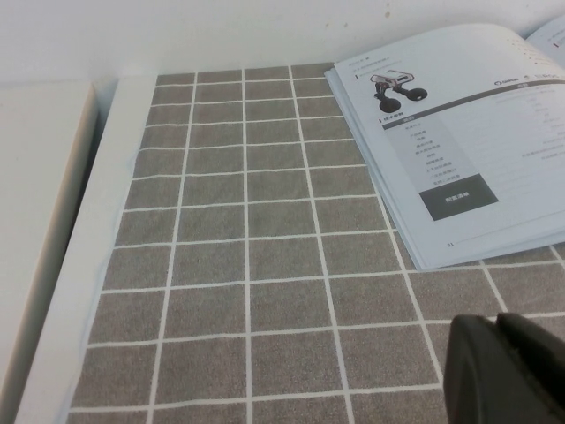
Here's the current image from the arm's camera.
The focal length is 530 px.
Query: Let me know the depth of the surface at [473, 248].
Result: 13.3 in
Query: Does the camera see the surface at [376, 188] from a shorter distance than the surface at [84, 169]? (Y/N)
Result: Y
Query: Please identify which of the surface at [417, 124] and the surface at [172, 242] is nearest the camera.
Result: The surface at [172, 242]
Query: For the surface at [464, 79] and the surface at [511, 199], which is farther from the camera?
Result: The surface at [464, 79]
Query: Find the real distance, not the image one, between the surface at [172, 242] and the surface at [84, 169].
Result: 6.2 in
